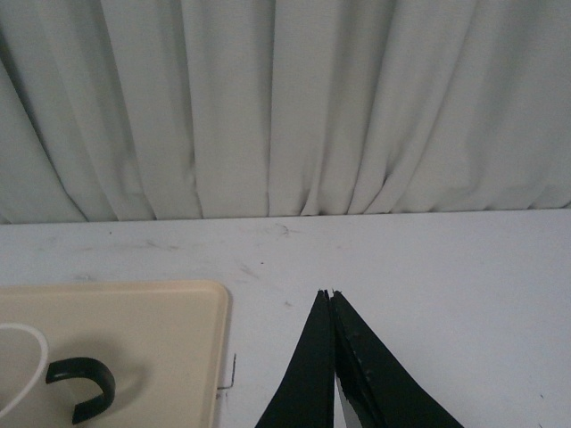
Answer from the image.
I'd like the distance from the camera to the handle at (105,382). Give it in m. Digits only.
0.266
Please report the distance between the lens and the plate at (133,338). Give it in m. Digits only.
0.370
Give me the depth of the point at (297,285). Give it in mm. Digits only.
435
